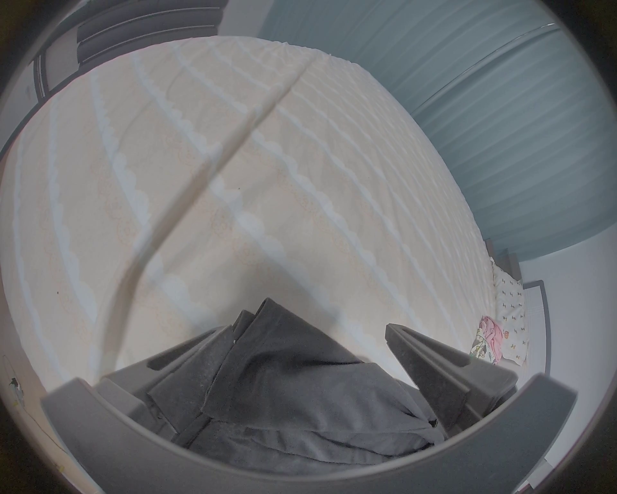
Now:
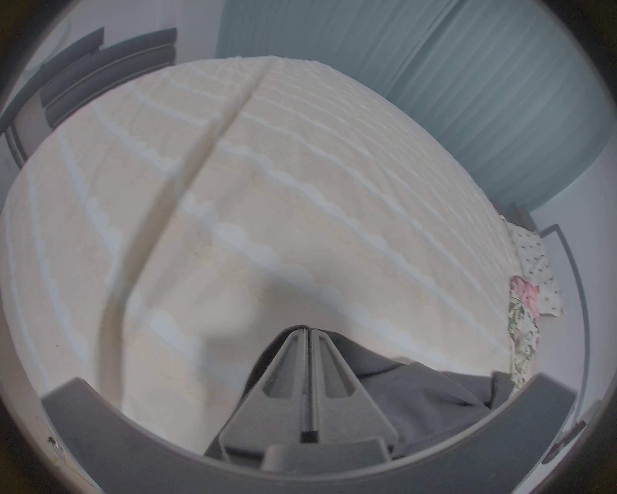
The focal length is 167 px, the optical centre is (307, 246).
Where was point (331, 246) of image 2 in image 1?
[329, 252]
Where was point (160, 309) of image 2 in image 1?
[178, 275]
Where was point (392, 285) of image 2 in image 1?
[371, 297]
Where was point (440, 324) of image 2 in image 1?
hidden
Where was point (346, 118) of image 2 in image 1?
[371, 134]
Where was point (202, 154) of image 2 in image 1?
[236, 141]
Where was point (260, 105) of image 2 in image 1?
[296, 102]
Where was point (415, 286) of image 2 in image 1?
[390, 302]
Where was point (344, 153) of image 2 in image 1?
[361, 170]
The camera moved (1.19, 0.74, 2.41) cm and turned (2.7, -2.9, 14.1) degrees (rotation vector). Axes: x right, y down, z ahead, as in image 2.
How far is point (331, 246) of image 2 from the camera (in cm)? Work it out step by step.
Match in image 1: (329, 252)
Lens distortion: small
Corrected for the turn = (329, 252) rotated by (-2.7, 2.9, -14.1) degrees = (339, 253)
Disparity in x = 339 - 331 = 8 px, too small to triangulate
Depth by eye: about 14.2 cm
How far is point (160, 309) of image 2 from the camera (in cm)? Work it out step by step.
Match in image 1: (178, 275)
Lens distortion: too large to triangulate
Depth by eye: about 7.7 cm
